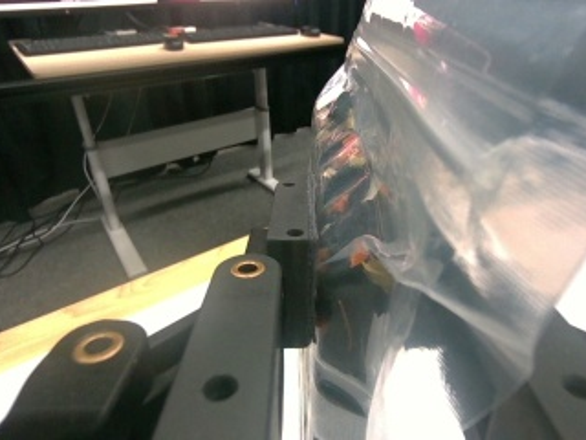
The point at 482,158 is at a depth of 2.7 inches.
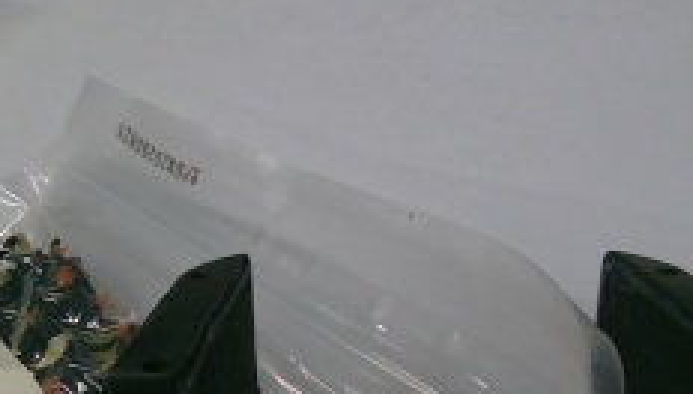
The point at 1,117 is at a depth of 10.8 inches.
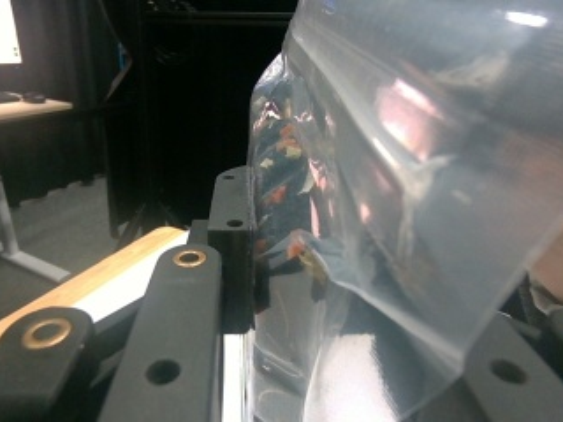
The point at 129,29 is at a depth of 49.7 inches.
